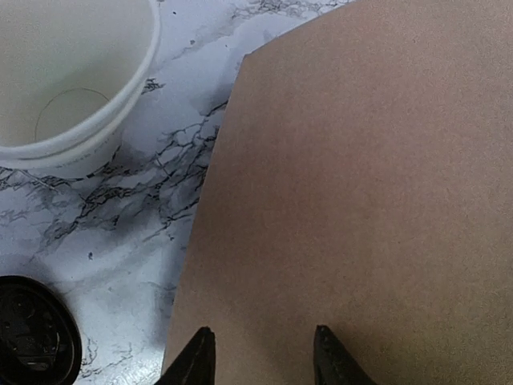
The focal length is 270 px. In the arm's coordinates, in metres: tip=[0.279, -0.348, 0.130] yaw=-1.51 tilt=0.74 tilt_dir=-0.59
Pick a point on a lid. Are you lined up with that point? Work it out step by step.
Lid: at (58, 348)
Going straight down, the gripper lands at: (225, 313)
Offset right in the image: about -0.105 m
Offset up in the image: about -0.047 m
Image right, in the arm's axes = (cos(yaw), sin(yaw)) = (cos(-1.51), sin(-1.51)) = (0.061, -0.998)
Image up, in the arm's axes = (-sin(yaw), cos(yaw)) = (0.998, 0.061)
Move = offset right * image right + offset up * image up = -0.105 * (0.061, -0.998) + (-0.047) * (0.998, 0.061) = (-0.053, 0.102) m
Goal = tip + move = (0.279, -0.348) + (-0.053, 0.102) = (0.226, -0.246) m
Length of the move = sqrt((-0.053)^2 + 0.102^2) = 0.115 m
Lined up (within 0.02 m)? 0.115 >= 0.02, so no
